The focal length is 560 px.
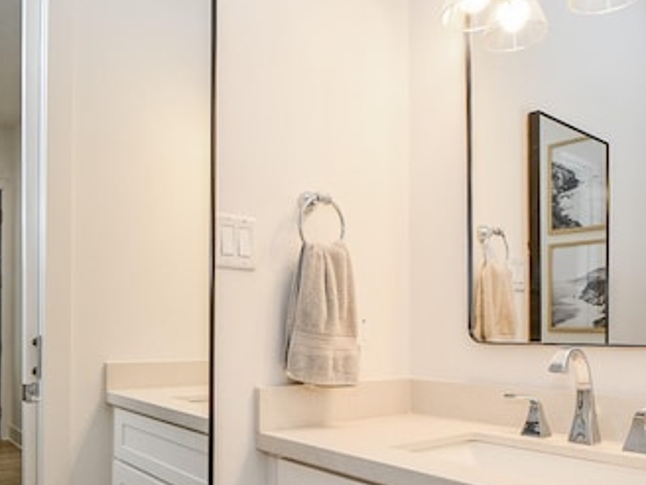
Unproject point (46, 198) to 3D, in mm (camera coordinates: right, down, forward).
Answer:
(-535, -85, 1027)

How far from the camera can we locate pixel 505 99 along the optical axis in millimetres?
1607

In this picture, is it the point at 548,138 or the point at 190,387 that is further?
the point at 548,138

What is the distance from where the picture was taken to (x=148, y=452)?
111 cm

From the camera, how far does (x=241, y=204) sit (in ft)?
4.34

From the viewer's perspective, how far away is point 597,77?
1.47m

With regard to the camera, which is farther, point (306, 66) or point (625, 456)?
point (306, 66)

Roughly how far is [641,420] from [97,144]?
4.07 feet

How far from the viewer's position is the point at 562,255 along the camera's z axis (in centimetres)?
147

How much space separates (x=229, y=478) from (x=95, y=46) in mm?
966

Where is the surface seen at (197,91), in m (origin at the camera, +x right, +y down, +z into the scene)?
(-0.29, -0.33, 1.26)

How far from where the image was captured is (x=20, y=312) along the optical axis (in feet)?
3.13

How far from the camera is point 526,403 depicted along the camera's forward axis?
1426 mm

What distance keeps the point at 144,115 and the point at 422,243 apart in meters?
0.90

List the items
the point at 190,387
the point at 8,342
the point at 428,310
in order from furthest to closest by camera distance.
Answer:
the point at 428,310, the point at 190,387, the point at 8,342

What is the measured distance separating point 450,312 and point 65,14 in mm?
1195

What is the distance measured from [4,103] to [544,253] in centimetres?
127

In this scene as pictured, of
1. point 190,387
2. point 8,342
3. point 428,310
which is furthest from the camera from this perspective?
point 428,310

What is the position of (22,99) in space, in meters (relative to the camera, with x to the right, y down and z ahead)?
(-0.56, -0.26, 1.01)

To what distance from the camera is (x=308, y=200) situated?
146cm

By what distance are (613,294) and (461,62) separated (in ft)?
2.43

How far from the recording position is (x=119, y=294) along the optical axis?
109 centimetres

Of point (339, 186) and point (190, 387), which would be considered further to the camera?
point (339, 186)
